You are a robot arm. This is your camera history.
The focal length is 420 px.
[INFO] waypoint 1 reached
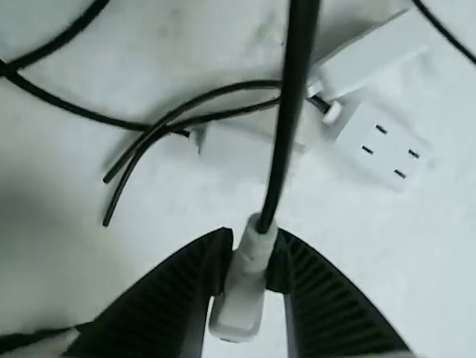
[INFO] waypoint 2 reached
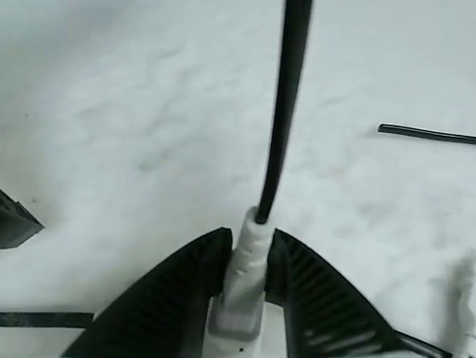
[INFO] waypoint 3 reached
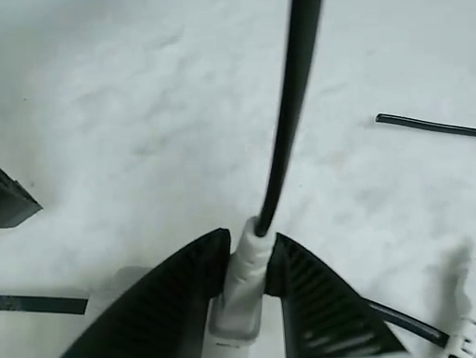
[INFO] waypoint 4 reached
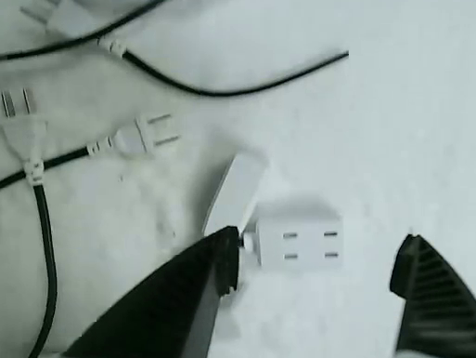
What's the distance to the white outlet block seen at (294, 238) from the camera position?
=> ~0.223 meters
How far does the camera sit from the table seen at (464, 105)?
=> ~0.226 meters
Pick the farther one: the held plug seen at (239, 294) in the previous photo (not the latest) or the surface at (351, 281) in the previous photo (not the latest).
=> the surface at (351, 281) in the previous photo (not the latest)
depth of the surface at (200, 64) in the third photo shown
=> ~0.208 meters
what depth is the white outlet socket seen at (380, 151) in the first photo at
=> ~0.210 meters
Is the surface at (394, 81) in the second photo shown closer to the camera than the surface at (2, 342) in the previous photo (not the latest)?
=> no
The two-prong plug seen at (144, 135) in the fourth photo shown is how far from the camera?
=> ~0.230 meters
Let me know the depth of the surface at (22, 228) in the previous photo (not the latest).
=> ~0.159 meters
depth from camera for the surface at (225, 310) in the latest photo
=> ~0.251 meters
